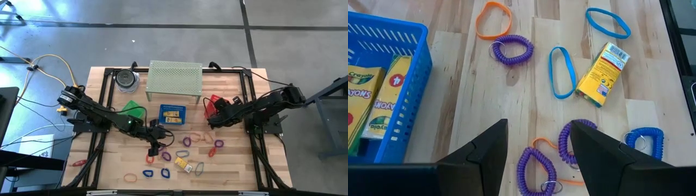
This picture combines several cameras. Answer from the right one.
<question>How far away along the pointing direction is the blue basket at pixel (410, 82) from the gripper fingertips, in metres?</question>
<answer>The blue basket at pixel (410, 82) is 0.06 m ahead.</answer>
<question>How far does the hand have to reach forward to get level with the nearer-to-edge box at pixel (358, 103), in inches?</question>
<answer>Around 3 in forward.</answer>
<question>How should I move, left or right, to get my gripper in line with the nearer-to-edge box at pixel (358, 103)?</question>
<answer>Left, I think.</answer>
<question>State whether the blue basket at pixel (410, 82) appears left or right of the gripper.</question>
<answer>Confirmed: left.</answer>
